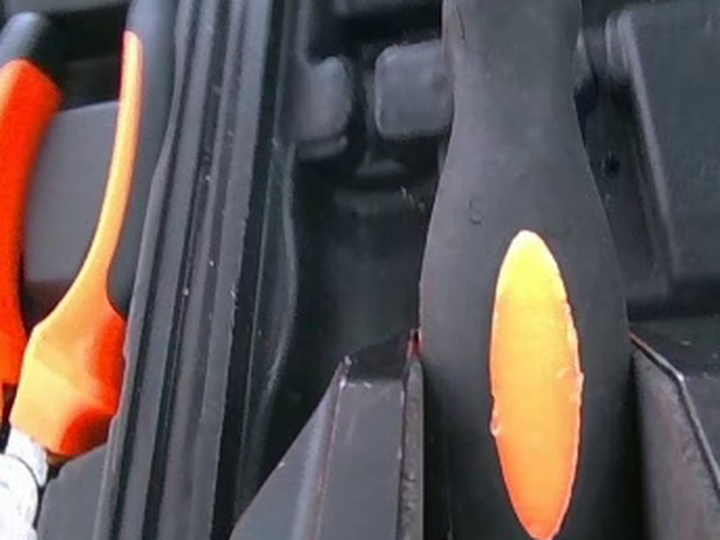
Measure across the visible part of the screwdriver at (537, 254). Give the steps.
Real size ≈ 1.9 cm
Edges: (426, 256), (616, 253)
Size in the image = √((616 - 426)² + (256 - 253)²) = 190 px
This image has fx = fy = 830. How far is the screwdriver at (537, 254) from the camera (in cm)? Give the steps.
Distance from the camera = focal length × real size / size in the image = 830 × 1.9 / 190 = 8.3 cm
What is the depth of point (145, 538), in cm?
12.5
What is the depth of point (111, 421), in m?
0.14
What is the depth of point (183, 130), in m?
0.15
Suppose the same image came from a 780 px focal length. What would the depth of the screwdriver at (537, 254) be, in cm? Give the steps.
Distance from the camera = focal length × real size / size in the image = 780 × 1.9 / 190 = 7.8 cm
